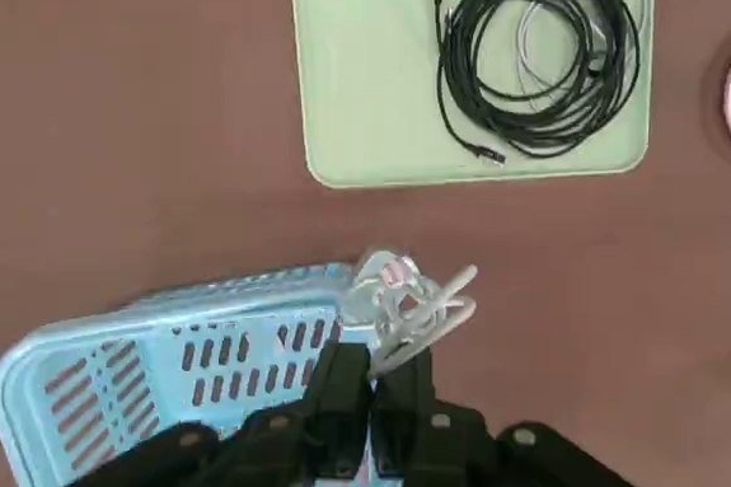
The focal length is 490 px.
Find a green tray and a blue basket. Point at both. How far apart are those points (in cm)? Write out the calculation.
Green tray: pixel (374, 130), depth ≈ 53.4 cm
Blue basket: pixel (210, 352), depth ≈ 57.3 cm
Gap across the image ≈ 32.0 cm
Depth gap = 57.3 - 53.4 = 3.9 cm
Total distance = √(gap across the image² + depth gap²) = √(32.0² + 3.9²) = 32.2 cm
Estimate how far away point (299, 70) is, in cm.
51.6
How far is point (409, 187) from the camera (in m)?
0.55
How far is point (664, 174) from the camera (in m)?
0.57
